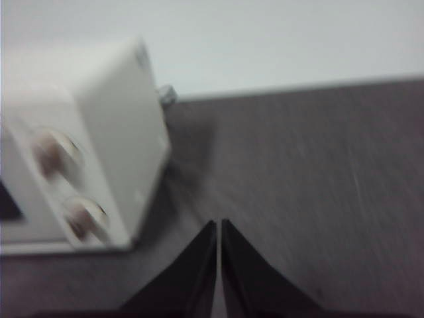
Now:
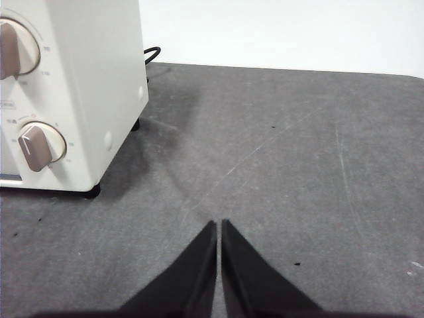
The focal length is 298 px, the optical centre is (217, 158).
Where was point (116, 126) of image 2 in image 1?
[143, 181]
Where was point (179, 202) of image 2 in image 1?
hidden
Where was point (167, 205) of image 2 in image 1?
hidden
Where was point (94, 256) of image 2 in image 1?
hidden
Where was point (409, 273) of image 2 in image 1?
out of view
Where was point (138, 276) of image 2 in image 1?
out of view
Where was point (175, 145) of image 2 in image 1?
[197, 185]
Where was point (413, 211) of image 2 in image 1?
out of view
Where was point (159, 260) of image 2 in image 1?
hidden
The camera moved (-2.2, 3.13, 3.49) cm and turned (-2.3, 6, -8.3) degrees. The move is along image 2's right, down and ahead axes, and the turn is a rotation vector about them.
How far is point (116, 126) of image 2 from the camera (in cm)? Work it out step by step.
Same point in image 1: (143, 181)
Lens distortion: small
Corrected for the turn = (143, 181) rotated by (2.3, -6, 8.3) degrees = (107, 156)
Disparity in y = 156 - 126 = 30 px
Pixels from centre = 156 - 158 = -2 px
Depth = (focal length × move down - pixels from centre × move ahead) / disparity = (298 × 3.13 - (-2) × 3.49) / 30 = (932.74 - (-6.98)) / 30 = 939.72 / 30 = 31.3 cm
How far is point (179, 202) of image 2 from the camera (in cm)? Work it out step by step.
Same point in image 1: hidden, so can't triangulate
Estimated depth ≈ 30.7 cm
